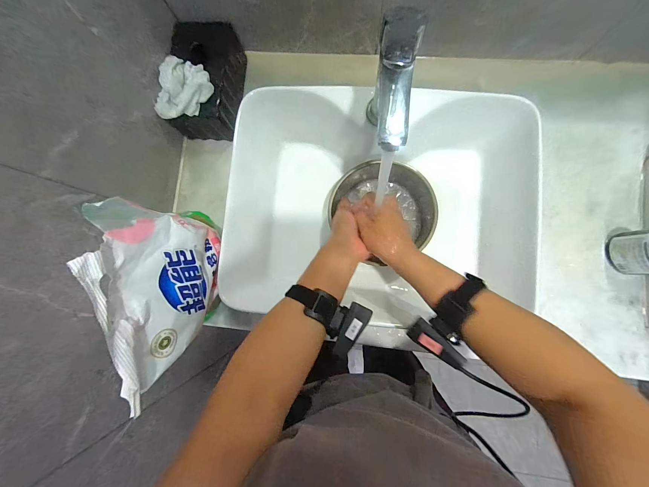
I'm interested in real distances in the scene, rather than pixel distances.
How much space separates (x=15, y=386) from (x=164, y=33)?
59.6 cm

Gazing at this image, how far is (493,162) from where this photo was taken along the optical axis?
49.4 centimetres

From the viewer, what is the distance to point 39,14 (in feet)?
1.085

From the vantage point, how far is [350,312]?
360 millimetres

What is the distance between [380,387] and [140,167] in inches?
21.18

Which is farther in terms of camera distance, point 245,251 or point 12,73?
point 245,251

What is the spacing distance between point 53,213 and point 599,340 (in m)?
0.891

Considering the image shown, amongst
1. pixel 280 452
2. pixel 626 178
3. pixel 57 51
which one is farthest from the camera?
pixel 626 178

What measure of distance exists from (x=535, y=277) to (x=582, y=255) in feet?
0.705

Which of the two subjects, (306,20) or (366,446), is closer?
(366,446)

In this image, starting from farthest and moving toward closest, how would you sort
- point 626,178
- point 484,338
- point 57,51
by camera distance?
point 626,178, point 57,51, point 484,338

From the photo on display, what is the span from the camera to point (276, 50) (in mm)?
593

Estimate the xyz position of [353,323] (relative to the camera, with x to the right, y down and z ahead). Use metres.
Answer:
(0.037, 0.100, 0.357)

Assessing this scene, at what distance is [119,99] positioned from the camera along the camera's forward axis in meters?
0.446

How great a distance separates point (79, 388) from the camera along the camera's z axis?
42.4 centimetres

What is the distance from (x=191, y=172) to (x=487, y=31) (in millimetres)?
638

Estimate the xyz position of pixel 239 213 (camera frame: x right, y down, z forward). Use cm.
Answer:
(-14.4, -5.1, 48.4)

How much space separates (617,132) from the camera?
56.3 centimetres

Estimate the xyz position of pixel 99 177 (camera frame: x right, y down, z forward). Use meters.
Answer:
(-0.339, -0.099, 0.429)

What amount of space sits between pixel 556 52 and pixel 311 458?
0.763 meters

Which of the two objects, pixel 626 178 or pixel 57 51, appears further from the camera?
pixel 626 178

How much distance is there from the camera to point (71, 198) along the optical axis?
15.26 inches

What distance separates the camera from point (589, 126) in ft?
1.880
